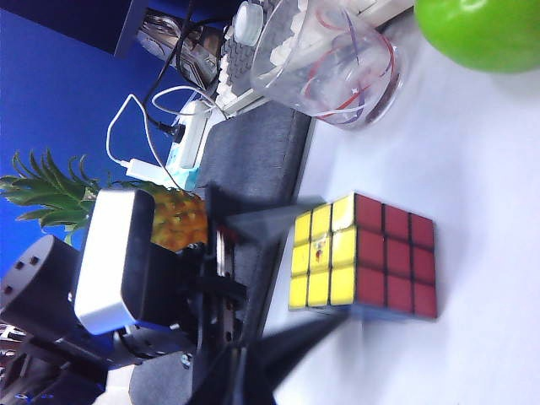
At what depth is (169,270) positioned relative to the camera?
0.252 m

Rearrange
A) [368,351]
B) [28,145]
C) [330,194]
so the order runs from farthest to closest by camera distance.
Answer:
[28,145] → [330,194] → [368,351]

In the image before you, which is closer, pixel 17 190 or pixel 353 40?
pixel 353 40

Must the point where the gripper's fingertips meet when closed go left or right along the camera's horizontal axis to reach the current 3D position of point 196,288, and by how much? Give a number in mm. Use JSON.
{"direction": "left", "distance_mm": 42}

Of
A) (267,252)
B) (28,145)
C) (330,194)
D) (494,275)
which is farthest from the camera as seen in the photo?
(28,145)

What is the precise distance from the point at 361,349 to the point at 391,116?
166 millimetres

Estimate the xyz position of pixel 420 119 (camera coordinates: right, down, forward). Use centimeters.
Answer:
(9.8, -5.5, 25.9)

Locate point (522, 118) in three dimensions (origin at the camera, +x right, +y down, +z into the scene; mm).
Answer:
(127, -42, 197)

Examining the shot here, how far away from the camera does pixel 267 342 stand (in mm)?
217

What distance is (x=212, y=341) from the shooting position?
234 mm

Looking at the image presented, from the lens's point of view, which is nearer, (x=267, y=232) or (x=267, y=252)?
(x=267, y=232)

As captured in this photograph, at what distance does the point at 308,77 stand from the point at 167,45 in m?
0.426

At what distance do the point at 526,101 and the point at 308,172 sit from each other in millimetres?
195

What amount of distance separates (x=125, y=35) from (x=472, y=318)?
51.3 cm

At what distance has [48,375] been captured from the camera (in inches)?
10.87

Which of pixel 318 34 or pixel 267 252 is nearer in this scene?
pixel 318 34

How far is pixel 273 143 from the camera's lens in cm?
39.4

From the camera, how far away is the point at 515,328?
0.562 ft

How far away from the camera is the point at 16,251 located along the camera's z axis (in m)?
0.708

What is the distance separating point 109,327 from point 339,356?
5.94 inches

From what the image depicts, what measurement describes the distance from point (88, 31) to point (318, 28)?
0.406m

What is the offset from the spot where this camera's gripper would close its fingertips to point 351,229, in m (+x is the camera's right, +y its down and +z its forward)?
(0.048, -0.023, 0.102)

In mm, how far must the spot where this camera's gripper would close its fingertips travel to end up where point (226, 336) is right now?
164

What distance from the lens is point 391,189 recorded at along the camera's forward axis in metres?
0.264

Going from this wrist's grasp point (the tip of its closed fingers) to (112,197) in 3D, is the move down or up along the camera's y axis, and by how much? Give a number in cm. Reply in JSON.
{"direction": "up", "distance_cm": 3.9}

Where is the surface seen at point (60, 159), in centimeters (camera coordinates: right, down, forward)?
(-40.9, -7.9, 73.5)

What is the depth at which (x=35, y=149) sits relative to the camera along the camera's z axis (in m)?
0.718
